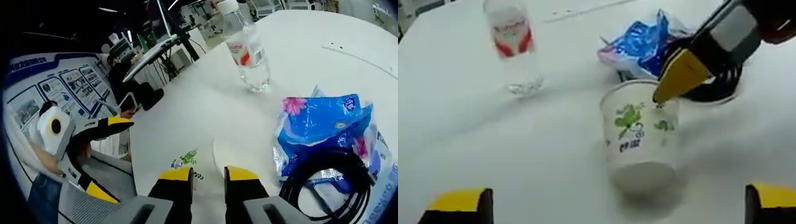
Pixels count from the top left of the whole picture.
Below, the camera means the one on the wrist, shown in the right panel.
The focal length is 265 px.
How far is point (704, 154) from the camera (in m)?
0.24
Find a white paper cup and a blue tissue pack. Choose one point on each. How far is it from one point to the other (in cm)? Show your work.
White paper cup: at (642, 133), depth ≈ 19.7 cm
Blue tissue pack: at (640, 41), depth ≈ 35.9 cm
Gap across the image ≈ 9.0 cm
Depth gap = 35.9 − 19.7 = 16.2 cm
Total distance = √(gap across the image² + depth gap²) = √(9.0² + 16.2²) = 18.5 cm
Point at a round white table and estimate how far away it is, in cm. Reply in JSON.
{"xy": [523, 189], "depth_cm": 21.8}
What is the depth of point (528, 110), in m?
0.32
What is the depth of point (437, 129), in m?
0.29
